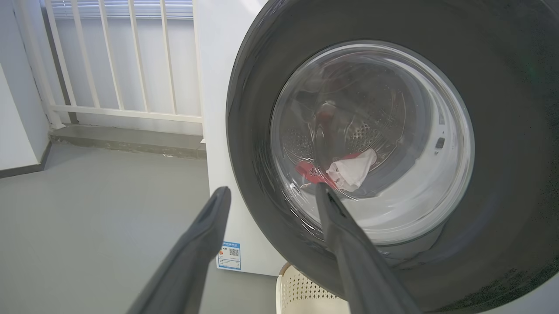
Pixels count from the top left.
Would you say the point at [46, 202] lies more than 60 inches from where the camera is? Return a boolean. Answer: false
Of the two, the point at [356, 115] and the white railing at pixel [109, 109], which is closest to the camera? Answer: the point at [356, 115]
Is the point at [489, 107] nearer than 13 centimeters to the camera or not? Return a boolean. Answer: false
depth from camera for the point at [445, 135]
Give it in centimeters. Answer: approximately 40.5 centimeters
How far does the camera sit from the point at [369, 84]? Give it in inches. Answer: approximately 16.0 inches
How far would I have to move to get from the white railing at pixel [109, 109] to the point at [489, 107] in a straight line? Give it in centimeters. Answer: approximately 153.2 centimeters
